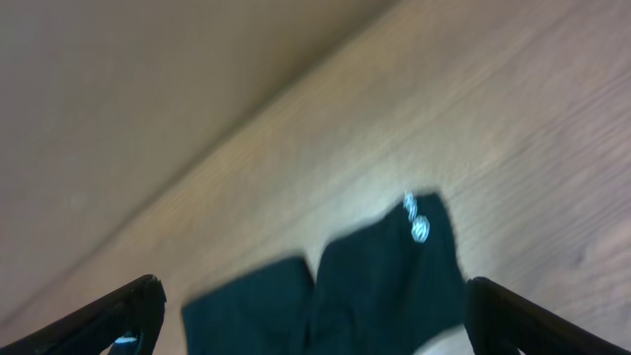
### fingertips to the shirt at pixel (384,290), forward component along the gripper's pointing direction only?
Close to 0.193 m.

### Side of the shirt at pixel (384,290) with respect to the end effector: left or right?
Right, judging by the image.

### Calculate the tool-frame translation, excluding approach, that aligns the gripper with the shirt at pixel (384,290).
It's 0.076 m to the right and 0.186 m down.

